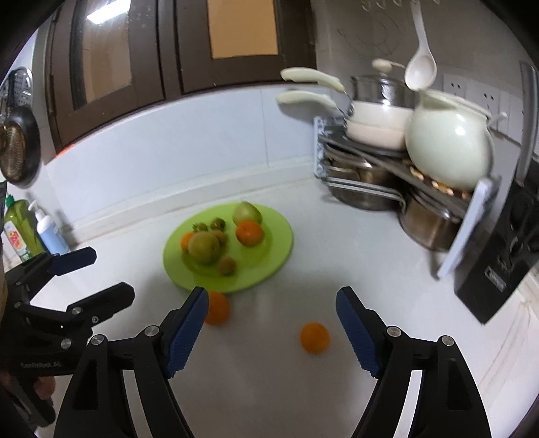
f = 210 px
Prompt: What's the small orange @ <249, 233>'s width (cm)? Just the number.
Response: 4.1

Prompt: Give me the depth of the lime green plate. Measure in cm. Just the number.
Response: 30.4

